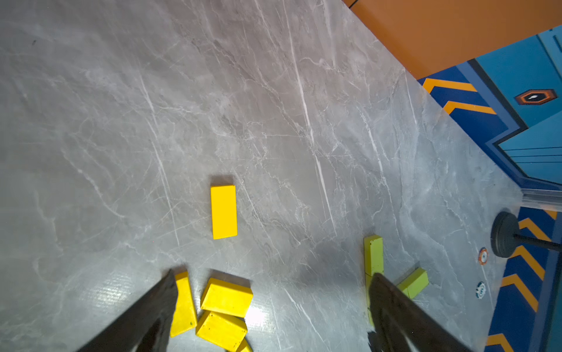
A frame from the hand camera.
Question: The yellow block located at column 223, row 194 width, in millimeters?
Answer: 29 mm

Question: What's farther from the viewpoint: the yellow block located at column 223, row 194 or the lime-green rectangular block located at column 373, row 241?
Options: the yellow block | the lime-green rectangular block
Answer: the lime-green rectangular block

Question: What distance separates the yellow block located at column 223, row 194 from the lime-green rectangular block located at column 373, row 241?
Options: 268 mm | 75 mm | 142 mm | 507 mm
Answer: 268 mm

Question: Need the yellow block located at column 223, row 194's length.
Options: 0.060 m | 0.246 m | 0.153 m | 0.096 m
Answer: 0.060 m

